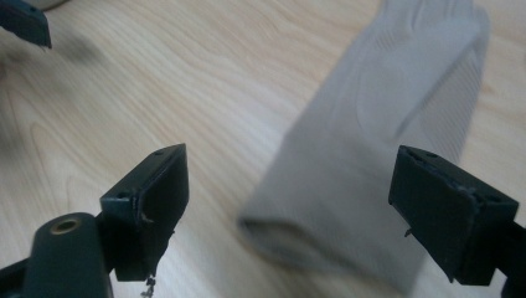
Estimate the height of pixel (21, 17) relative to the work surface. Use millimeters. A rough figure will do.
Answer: 46 mm.
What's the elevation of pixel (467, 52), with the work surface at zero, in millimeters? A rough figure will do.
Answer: 0 mm.
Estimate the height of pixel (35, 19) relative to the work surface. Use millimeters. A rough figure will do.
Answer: 46 mm.
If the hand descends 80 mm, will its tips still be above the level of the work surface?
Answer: No.
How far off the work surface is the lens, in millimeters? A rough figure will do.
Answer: 142 mm.
